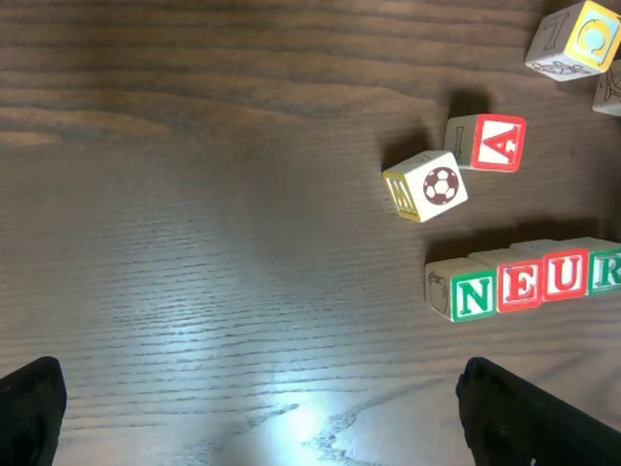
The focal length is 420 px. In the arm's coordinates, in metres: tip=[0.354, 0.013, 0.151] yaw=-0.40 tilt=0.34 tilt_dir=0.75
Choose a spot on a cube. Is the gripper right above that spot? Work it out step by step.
Cube: pixel (578, 38)
Spot straight below the gripper: (217, 251)
Error right in the picture ≈ 0.195 m
Error up in the picture ≈ 0.121 m
Picture right, in the arm's axes = (cos(yaw), sin(yaw)) = (cos(-0.40), sin(-0.40)) = (0.921, -0.389)
Picture up, in the arm's axes = (-sin(yaw), cos(yaw)) = (0.389, 0.921)
Move = error right * picture right + error up * picture up = 0.195 * (0.921, -0.389) + 0.121 * (0.389, 0.921) = (0.227, 0.036) m
Target = tip + move = (0.354, 0.013) + (0.227, 0.036) = (0.581, 0.049) m
Length of the move = sqrt(0.227^2 + 0.036^2) = 0.230 m
Lined up (within 0.02 m)? 0.230 >= 0.02, so no
